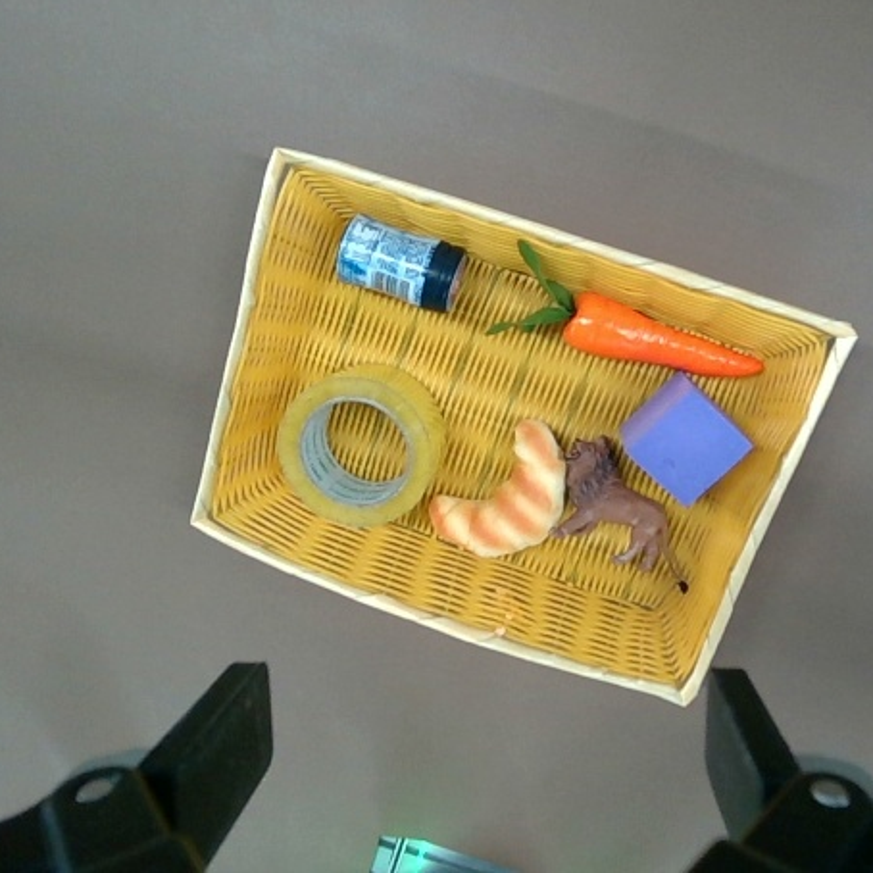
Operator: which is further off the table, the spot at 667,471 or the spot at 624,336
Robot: spot at 667,471
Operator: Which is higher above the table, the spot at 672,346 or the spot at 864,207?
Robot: spot at 672,346
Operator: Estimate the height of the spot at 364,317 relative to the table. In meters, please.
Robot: 0.000
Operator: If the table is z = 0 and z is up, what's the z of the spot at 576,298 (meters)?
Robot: 0.019
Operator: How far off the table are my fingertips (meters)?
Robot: 0.406
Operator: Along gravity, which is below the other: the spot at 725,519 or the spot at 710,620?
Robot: spot at 725,519
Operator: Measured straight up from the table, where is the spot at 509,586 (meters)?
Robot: 0.022
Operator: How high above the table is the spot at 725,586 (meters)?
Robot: 0.063
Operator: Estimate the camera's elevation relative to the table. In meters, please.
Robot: 0.552
